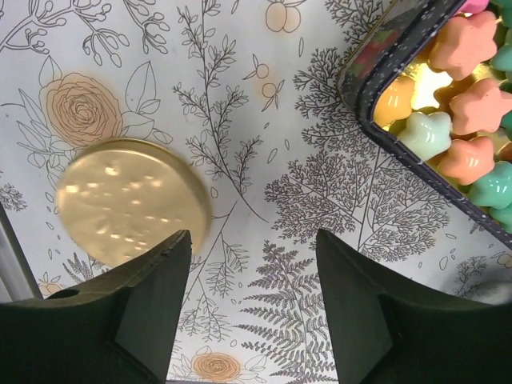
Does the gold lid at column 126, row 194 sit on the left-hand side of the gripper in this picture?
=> yes
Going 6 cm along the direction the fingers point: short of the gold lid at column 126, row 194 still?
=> no
